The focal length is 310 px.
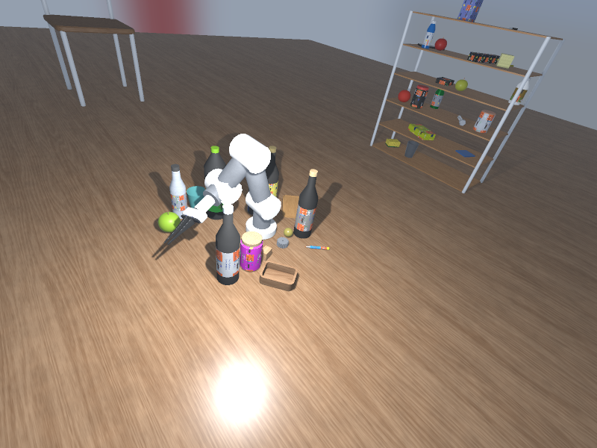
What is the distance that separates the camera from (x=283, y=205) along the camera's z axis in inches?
57.59

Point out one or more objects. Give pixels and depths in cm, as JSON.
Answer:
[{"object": "bottle", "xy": [307, 207], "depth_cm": 119.9}, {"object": "tray", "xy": [278, 275], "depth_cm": 110.8}, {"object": "cup", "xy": [195, 193], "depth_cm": 134.6}, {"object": "jar", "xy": [251, 251], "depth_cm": 104.2}]

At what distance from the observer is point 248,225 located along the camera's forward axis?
4.136 ft

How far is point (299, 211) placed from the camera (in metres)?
1.23

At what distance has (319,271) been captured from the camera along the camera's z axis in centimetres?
115.8

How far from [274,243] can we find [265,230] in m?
0.07

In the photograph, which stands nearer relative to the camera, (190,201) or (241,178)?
(241,178)

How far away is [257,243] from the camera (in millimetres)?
1036

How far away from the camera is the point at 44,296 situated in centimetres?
91.6

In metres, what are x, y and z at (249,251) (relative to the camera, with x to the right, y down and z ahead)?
(-0.166, 0.093, 1.042)

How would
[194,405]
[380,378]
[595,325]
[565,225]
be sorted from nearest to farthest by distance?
[194,405]
[380,378]
[595,325]
[565,225]

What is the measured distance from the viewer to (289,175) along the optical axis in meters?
1.71

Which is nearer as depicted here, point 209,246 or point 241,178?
point 241,178

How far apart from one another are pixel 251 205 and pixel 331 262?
1.269ft

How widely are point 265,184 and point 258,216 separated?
0.16 meters

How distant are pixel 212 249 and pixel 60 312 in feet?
1.58

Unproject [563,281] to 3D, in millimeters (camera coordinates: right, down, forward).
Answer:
(1132, 248, 1312)

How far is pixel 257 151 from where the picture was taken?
982 millimetres
